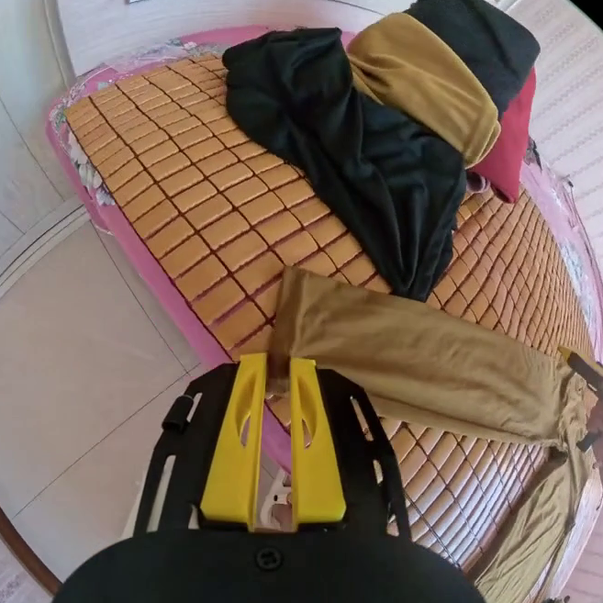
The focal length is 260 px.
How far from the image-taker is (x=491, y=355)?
0.233m

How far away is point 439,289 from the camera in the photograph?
25.8 centimetres

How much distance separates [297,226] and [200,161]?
11.5cm

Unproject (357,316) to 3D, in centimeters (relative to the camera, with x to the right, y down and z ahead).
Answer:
(4.7, 1.1, 21.5)

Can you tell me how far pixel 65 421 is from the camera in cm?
46.2

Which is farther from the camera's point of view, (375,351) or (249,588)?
(375,351)

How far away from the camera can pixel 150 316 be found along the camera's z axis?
643mm

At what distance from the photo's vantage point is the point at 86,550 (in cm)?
32.9

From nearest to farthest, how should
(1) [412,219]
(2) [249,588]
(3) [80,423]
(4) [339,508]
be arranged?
(2) [249,588], (4) [339,508], (1) [412,219], (3) [80,423]

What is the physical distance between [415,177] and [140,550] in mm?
341

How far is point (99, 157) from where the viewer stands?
19.8cm

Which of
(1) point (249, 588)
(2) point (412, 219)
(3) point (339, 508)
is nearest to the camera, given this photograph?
(1) point (249, 588)

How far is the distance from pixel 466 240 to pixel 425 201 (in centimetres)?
9.9

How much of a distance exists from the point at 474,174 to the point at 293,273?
341mm

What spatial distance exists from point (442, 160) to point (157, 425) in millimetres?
785

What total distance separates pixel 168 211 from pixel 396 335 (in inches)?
8.73

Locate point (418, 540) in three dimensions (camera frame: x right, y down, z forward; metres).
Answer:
(0.126, 0.224, 0.166)

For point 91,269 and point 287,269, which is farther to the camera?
point 91,269

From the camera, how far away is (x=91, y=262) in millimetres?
631

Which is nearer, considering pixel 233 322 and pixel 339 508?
pixel 339 508

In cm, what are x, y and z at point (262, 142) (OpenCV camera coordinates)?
(-3.6, -16.7, 24.5)

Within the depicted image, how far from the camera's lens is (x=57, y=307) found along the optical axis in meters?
0.553

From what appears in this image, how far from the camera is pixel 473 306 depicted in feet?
0.888
